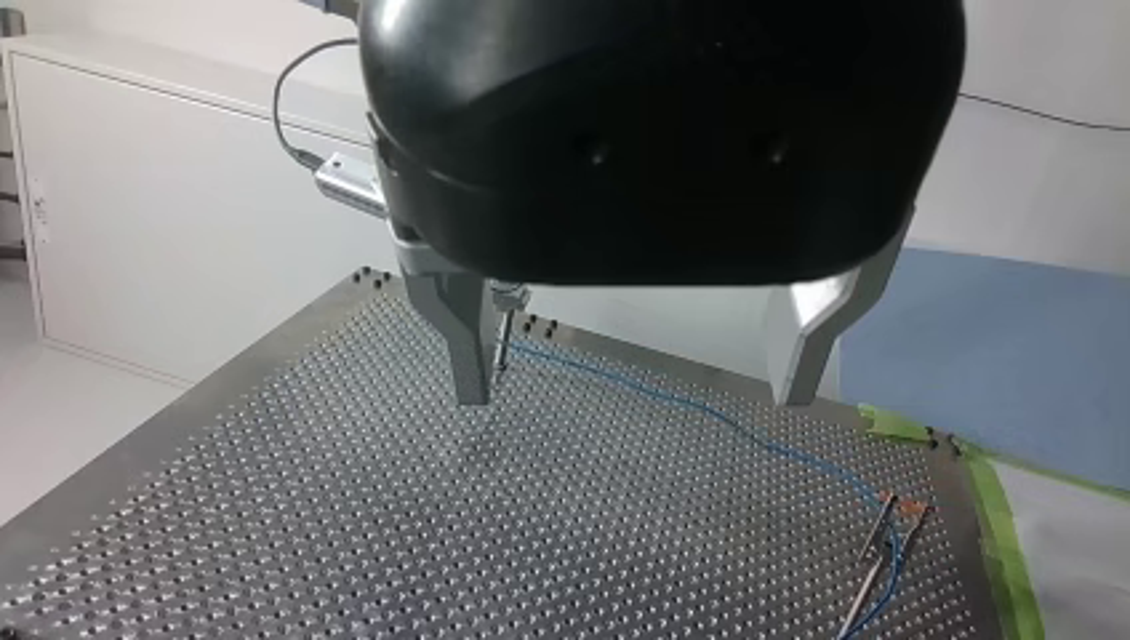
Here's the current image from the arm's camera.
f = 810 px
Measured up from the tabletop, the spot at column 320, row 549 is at 0.0 centimetres.
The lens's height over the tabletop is 49.7 centimetres.
